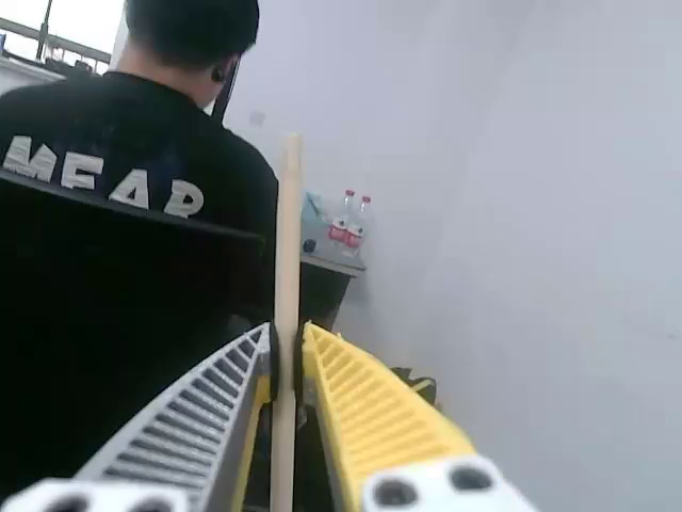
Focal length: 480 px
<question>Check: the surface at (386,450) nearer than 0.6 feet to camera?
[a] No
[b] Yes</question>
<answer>b</answer>
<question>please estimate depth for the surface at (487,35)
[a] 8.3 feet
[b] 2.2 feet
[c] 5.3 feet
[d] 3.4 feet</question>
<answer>c</answer>
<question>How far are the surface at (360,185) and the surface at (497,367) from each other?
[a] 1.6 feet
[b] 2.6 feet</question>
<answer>b</answer>
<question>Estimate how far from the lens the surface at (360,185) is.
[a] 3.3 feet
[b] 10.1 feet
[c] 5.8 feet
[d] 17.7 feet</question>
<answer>c</answer>
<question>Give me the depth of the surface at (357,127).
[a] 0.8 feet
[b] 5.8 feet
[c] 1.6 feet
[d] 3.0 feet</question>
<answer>b</answer>
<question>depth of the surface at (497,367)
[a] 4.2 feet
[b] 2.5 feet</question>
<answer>a</answer>
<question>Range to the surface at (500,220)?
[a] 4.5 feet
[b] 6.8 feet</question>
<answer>a</answer>
